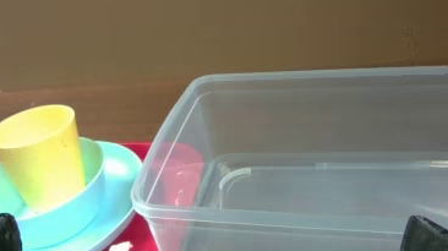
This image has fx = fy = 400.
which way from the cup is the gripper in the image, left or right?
right
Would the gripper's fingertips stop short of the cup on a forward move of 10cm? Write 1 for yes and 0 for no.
1
